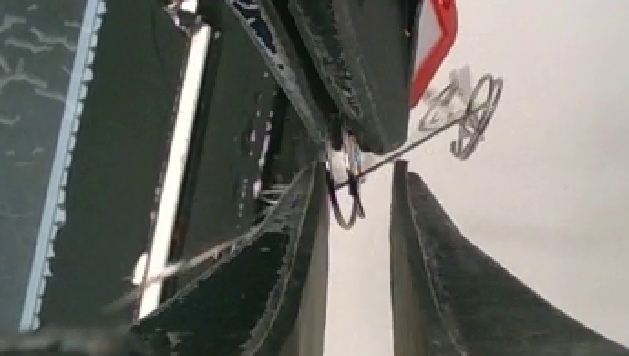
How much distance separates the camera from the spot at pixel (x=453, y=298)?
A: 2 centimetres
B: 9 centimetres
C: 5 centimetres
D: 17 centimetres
B
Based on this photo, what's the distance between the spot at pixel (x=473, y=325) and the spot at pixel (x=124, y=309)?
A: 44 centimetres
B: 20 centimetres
A
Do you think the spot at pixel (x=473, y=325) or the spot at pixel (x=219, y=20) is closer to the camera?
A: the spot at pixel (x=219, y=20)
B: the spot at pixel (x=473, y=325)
B
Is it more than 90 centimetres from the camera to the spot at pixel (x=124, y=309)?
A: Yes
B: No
B
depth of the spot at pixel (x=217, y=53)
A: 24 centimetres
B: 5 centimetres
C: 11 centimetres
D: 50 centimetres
D
